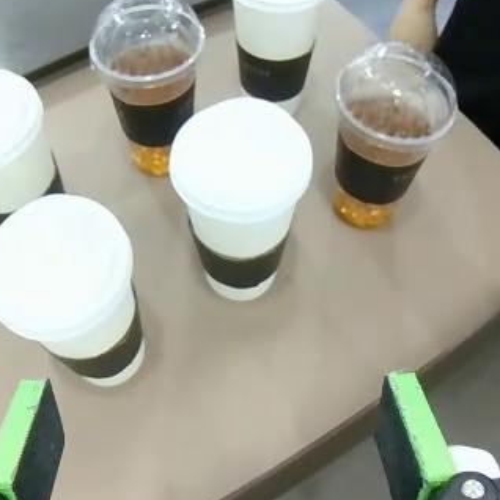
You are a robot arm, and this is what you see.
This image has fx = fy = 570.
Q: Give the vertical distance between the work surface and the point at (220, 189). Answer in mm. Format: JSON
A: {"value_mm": 165}
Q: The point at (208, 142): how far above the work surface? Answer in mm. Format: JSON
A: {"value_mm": 167}
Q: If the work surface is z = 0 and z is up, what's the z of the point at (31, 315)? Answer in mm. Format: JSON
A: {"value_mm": 165}
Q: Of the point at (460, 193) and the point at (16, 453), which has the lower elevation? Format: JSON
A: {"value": "point at (460, 193)"}
